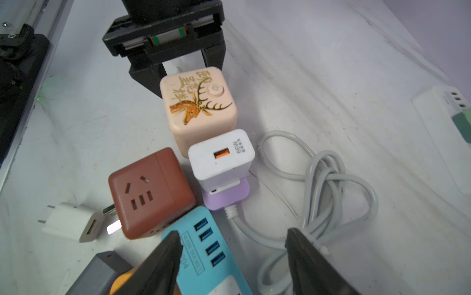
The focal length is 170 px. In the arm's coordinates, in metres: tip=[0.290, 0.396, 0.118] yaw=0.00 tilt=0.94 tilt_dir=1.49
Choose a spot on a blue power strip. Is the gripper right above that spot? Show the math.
Blue power strip: at (203, 245)
Spot straight below the gripper: (225, 238)
Offset right in the picture ≈ -0.019 m
Offset up in the picture ≈ -0.006 m
Picture right, in the arm's axes = (cos(yaw), sin(yaw)) = (cos(0.00), sin(0.00)) = (1.000, 0.000)
Picture up, in the arm's axes = (-sin(yaw), cos(yaw)) = (0.000, 1.000)
Move = offset right × picture right + offset up × picture up = -0.019 × (1.000, 0.000) + (-0.006) × (0.000, 1.000) = (-0.019, -0.006) m
Goal = tip + move = (0.290, 0.396) + (-0.019, -0.006) = (0.271, 0.390) m
Length of the move = √((-0.019)² + (-0.006)²) = 0.01992 m
Lined up (within 0.02 m)? 0.01992 < 0.02, so yes
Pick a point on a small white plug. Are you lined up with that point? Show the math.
Small white plug: at (74, 220)
Spot straight below the gripper: (225, 238)
Offset right in the picture ≈ -0.141 m
Offset up in the picture ≈ 0.011 m
Picture right, in the arm's axes = (cos(yaw), sin(yaw)) = (cos(0.00), sin(0.00)) = (1.000, 0.000)
Picture up, in the arm's axes = (-sin(yaw), cos(yaw)) = (0.000, 1.000)
Move = offset right × picture right + offset up × picture up = -0.141 × (1.000, 0.000) + 0.011 × (0.000, 1.000) = (-0.141, 0.011) m
Goal = tip + move = (0.290, 0.396) + (-0.141, 0.011) = (0.149, 0.407) m
Length of the move = √((-0.141)² + 0.011²) = 0.141 m
Lined up (within 0.02 m)? 0.141 ≥ 0.02, so no
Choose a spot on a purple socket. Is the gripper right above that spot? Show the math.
Purple socket: at (229, 195)
Spot straight below the gripper: (225, 238)
Offset right in the picture ≈ 0.004 m
Offset up in the picture ≈ 0.036 m
Picture right, in the arm's axes = (cos(yaw), sin(yaw)) = (cos(0.00), sin(0.00)) = (1.000, 0.000)
Picture up, in the arm's axes = (-sin(yaw), cos(yaw)) = (0.000, 1.000)
Move = offset right × picture right + offset up × picture up = 0.004 × (1.000, 0.000) + 0.036 × (0.000, 1.000) = (0.004, 0.036) m
Goal = tip + move = (0.290, 0.396) + (0.004, 0.036) = (0.294, 0.432) m
Length of the move = √(0.004² + 0.036²) = 0.036 m
Lined up (within 0.02 m)? 0.036 ≥ 0.02, so no
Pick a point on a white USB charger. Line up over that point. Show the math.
White USB charger: at (222, 155)
Spot straight below the gripper: (225, 238)
Offset right in the picture ≈ -0.008 m
Offset up in the picture ≈ 0.056 m
Picture right, in the arm's axes = (cos(yaw), sin(yaw)) = (cos(0.00), sin(0.00)) = (1.000, 0.000)
Picture up, in the arm's axes = (-sin(yaw), cos(yaw)) = (0.000, 1.000)
Move = offset right × picture right + offset up × picture up = -0.008 × (1.000, 0.000) + 0.056 × (0.000, 1.000) = (-0.008, 0.056) m
Goal = tip + move = (0.290, 0.396) + (-0.008, 0.056) = (0.282, 0.452) m
Length of the move = √((-0.008)² + 0.056²) = 0.057 m
Lined up already (within 0.02 m)? 0.057 ≥ 0.02, so no
